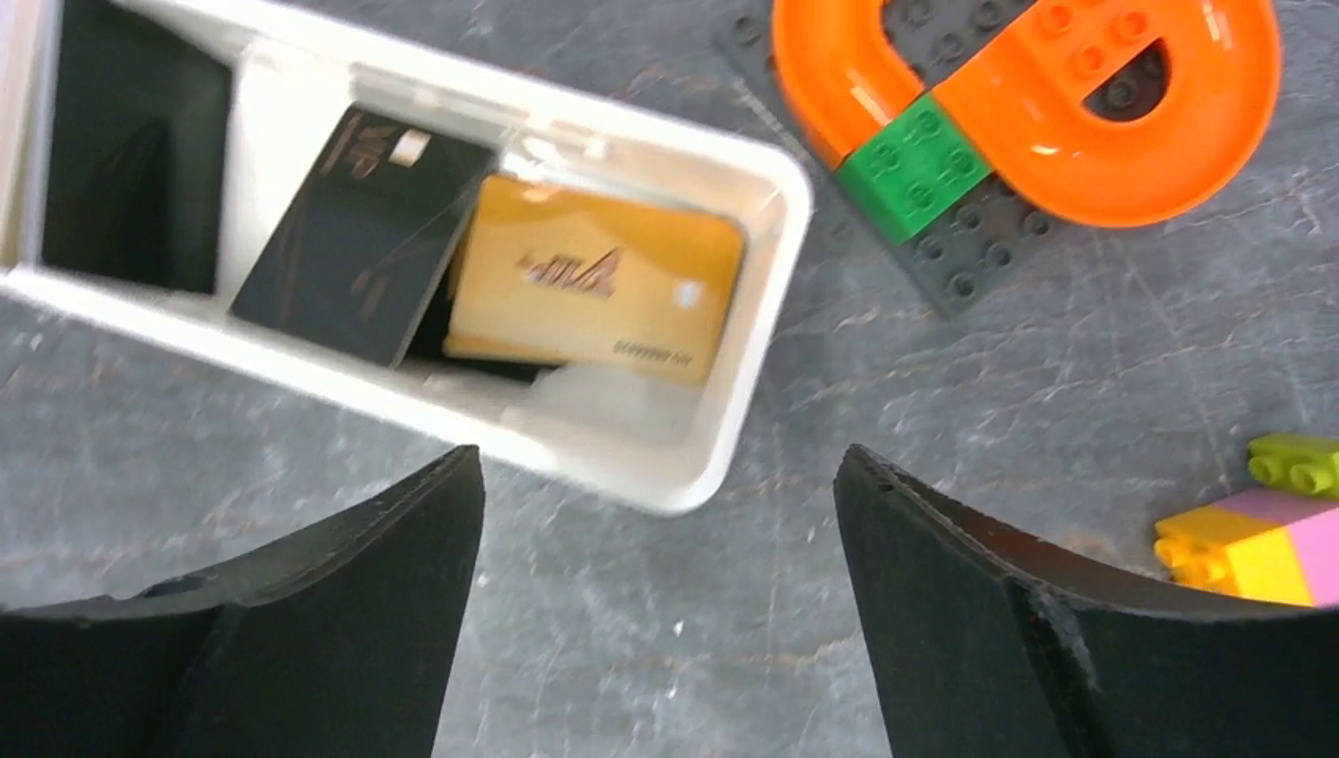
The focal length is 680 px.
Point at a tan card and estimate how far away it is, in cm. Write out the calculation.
Pixel: (597, 275)
Opposite edges: (460, 263), (727, 310)
Size in pixels = √((727 - 460)² + (310 - 263)²) = 271 px
Actual size ≈ 8.9 cm
Distance from the camera = focal length × actual size / size in pixels = 680 × 8.9 / 271 = 22.3 cm
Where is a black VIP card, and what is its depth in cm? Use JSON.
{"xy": [351, 267], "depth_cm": 21.3}
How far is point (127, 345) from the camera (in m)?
0.248
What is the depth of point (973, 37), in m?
0.222
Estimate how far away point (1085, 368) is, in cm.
23.5
